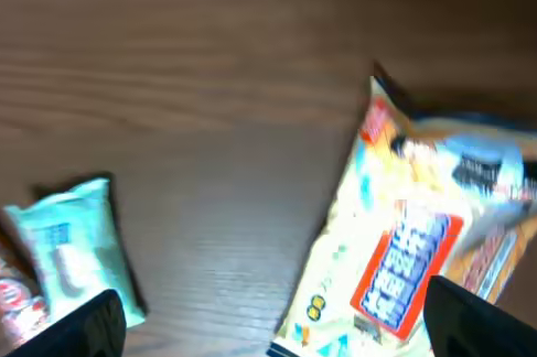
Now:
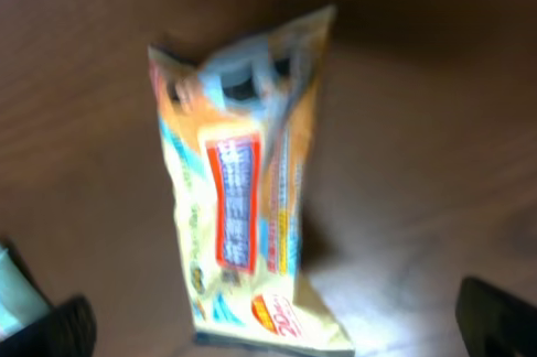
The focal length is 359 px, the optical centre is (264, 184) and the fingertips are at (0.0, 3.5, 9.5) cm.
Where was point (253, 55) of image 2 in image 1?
[504, 152]
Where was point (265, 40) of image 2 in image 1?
[517, 143]
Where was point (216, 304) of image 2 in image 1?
[334, 342]
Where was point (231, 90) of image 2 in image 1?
[463, 170]
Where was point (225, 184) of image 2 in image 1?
[393, 244]
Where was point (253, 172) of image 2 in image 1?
[438, 249]
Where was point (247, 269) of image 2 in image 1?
[395, 331]
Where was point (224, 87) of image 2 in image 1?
[459, 165]
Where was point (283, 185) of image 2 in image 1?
[485, 285]
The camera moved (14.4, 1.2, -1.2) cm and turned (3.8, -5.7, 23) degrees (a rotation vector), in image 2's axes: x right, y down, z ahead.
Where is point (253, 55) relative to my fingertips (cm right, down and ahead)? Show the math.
Match in image 1: (504, 152)
Lens distortion: small
With the camera's turn undone = (504, 152) rotated by (-3.8, 5.7, -23) degrees = (525, 70)
Parallax in x = 525 − 253 = 272 px
Pixels from centre = 525 − 264 = 261 px
Depth = (focal length × move right − pixels from centre × move ahead) ÷ parallax = (359 × 14.4 − 261 × (-1.2)) ÷ 272 = (5169.6 − (-313.2)) ÷ 272 = 5482.8 ÷ 272 = 20.2 cm
Right of the camera = (x − centre x) × depth ÷ focal length = (253 − 264) × 20.2 ÷ 359 = -0.6 cm
Down from the camera = (y − centre y) × depth ÷ focal length = (55 − 184) × 20.2 ÷ 359 = -7.3 cm
From the fingertips = (right, down, depth) − fingertips = (-0.6, -7.3, 20.2) − (0.0, 3.5, 9.5) = (-0.6, -10.8, 10.7) cm
Would closing now pinch that exact spot? no
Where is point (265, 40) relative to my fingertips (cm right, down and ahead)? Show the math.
Match in image 1: (517, 143)
Lens distortion: small
With the camera's turn undone = (517, 143) rotated by (-3.8, 5.7, -23) degrees = (534, 56)
Parallax in x = 534 − 265 = 269 px
Pixels from centre = 534 − 264 = 270 px
Depth = (focal length × move right − pixels from centre × move ahead) ÷ parallax = (359 × 14.4 − 270 × (-1.2)) ÷ 269 = (5169.6 − (-324)) ÷ 269 = 5493.6 ÷ 269 = 20.4 cm
Right of the camera = (x − centre x) × depth ÷ focal length = (265 − 264) × 20.4 ÷ 359 = 0.1 cm
Down from the camera = (y − centre y) × depth ÷ focal length = (40 − 184) × 20.4 ÷ 359 = -8.2 cm
From the fingertips = (right, down, depth) − fingertips = (0.1, -8.2, 20.4) − (0.0, 3.5, 9.5) = (0.1, -11.7, 10.9) cm
Would closing now pinch that exact spot? no
